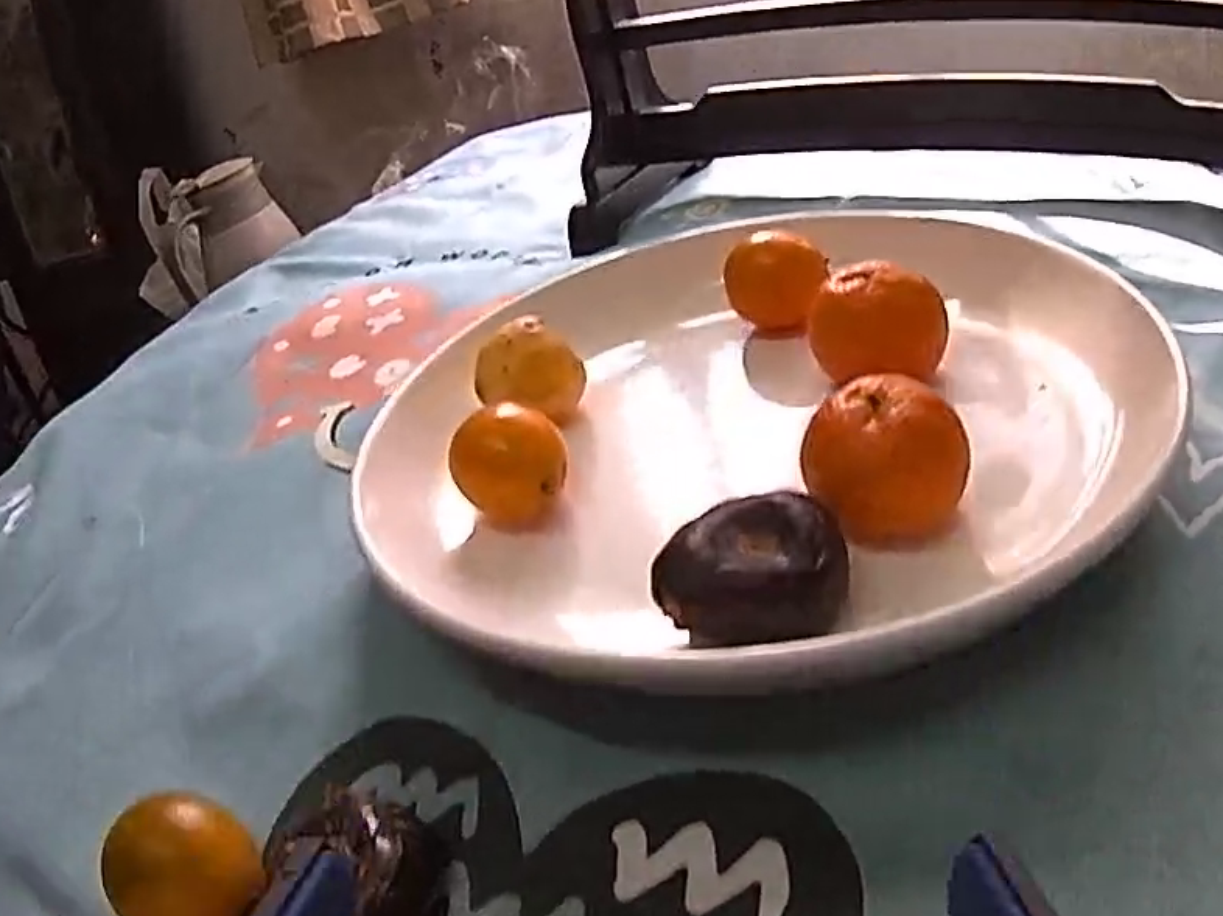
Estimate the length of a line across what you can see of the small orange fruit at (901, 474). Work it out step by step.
Real size ~ 4.4 cm
Edge pixels: (833, 395), (945, 524)
Size in the image = sqrt((945 - 833)**2 + (524 - 395)**2) = 171 px
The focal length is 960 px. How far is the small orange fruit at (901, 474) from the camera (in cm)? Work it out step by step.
Distance from the camera = focal length * real size / size in the image = 960 * 4.4 / 171 = 24.7 cm
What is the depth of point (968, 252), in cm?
33.2
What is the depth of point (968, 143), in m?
0.423
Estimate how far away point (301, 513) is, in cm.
33.3
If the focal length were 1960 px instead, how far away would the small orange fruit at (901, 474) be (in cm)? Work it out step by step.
Distance from the camera = focal length * real size / size in the image = 1960 * 4.4 / 171 = 50.4 cm
